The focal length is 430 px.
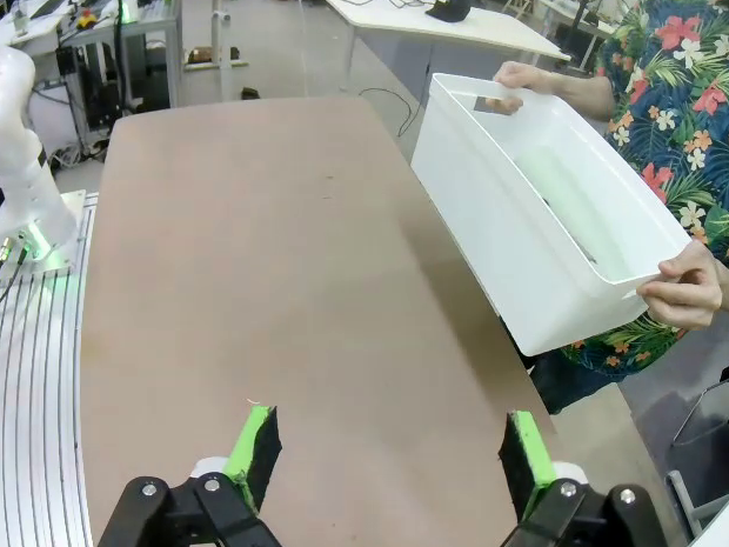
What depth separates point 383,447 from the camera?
0.48 meters

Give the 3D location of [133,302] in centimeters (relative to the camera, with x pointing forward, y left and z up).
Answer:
(54.0, 32.9, -3.9)

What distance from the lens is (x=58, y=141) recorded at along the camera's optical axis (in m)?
1.94

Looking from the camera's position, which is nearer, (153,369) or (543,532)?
(543,532)

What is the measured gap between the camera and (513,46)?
167.7 cm

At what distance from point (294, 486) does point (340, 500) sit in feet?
0.18

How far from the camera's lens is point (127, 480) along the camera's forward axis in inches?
15.45

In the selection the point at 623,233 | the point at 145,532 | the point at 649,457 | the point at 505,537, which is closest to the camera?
the point at 145,532

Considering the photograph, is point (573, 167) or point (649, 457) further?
point (649, 457)

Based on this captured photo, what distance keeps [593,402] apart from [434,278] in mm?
1393

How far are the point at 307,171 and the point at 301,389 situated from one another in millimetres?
435

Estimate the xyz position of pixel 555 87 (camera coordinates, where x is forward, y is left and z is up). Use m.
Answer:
(0.547, -0.284, 0.279)

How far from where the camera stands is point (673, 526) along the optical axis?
123.0cm

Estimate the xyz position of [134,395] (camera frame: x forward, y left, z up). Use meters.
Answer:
(0.459, 0.287, -0.150)

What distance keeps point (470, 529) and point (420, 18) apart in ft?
6.19

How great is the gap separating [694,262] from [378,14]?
1667 mm

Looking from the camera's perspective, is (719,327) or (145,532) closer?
(145,532)

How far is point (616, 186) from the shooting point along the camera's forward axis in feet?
1.57

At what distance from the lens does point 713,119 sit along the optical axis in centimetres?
36.8

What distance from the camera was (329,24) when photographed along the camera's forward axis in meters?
3.87

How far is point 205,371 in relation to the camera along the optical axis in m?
0.50

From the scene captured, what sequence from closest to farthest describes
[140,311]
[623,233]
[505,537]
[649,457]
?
[505,537]
[623,233]
[140,311]
[649,457]

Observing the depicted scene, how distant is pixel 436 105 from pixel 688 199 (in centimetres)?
34.7
